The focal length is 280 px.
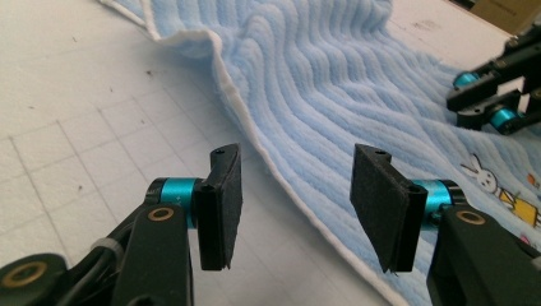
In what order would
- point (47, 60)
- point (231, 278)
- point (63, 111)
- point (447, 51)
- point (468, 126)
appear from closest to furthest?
point (231, 278) → point (63, 111) → point (47, 60) → point (468, 126) → point (447, 51)

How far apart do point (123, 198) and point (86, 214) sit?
15 mm

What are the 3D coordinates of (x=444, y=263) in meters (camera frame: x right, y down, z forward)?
(0.042, 0.026, 0.066)

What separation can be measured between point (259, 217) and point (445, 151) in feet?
0.473

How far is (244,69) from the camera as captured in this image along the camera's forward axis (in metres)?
0.167

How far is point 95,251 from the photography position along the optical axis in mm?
61

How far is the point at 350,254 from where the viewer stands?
5.31 inches

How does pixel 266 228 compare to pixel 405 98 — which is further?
pixel 405 98

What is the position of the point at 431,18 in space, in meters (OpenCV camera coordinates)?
(0.225, -0.188, 0.384)

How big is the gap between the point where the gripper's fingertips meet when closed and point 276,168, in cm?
3.6

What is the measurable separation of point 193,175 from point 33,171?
0.070m

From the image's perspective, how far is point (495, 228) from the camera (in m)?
0.062

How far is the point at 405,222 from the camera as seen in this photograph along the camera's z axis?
0.231 ft

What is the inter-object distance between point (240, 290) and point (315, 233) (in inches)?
1.79

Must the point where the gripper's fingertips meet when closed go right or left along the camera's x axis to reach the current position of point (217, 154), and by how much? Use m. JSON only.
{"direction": "left", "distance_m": 0.027}

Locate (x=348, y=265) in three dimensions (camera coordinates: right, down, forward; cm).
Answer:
(3.7, 5.4, 13.2)

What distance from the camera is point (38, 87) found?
154 millimetres

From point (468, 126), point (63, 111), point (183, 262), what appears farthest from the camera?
point (468, 126)

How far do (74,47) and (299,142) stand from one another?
0.522 feet

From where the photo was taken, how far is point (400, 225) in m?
0.071

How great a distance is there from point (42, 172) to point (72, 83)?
0.206 ft

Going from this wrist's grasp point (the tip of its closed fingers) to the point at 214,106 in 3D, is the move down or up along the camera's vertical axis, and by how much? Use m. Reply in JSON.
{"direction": "up", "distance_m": 0.037}

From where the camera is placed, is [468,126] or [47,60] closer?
[47,60]

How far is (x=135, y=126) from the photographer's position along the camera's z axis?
15.3cm

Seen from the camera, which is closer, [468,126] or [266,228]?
[266,228]

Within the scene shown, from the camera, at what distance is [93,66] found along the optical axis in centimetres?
17.3

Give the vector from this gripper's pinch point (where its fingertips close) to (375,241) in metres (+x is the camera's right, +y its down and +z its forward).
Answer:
(0.022, 0.019, -0.030)
